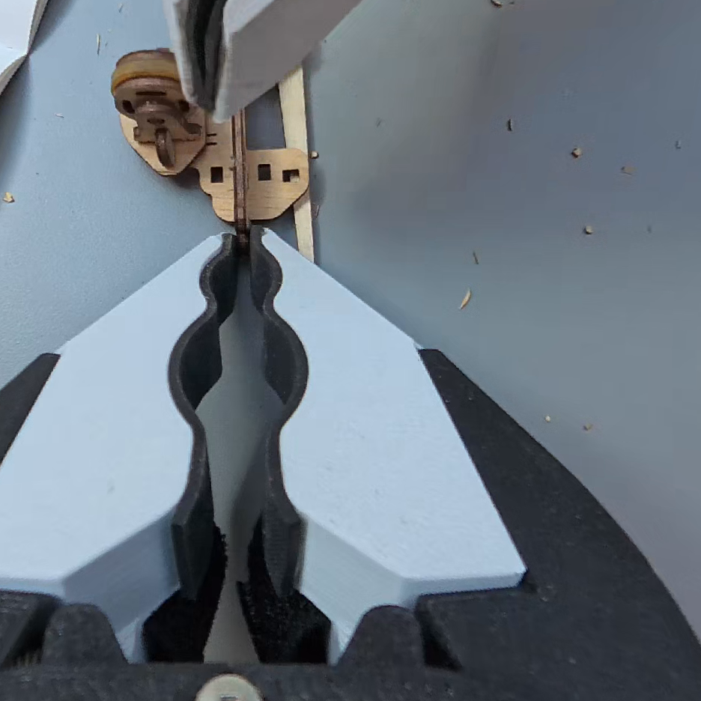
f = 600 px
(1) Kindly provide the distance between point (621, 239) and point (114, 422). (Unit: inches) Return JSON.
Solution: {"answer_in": 5.4}
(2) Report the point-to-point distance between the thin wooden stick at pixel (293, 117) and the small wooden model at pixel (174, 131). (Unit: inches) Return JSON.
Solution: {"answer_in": 1.4}
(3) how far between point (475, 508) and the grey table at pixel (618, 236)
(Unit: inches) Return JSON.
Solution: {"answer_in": 4.5}
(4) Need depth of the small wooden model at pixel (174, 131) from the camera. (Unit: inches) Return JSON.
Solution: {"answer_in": 5.3}
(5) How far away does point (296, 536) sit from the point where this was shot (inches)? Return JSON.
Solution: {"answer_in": 2.9}
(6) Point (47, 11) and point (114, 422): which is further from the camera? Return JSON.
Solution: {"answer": "point (47, 11)"}
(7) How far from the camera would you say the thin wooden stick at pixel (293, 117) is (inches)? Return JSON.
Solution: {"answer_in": 6.1}
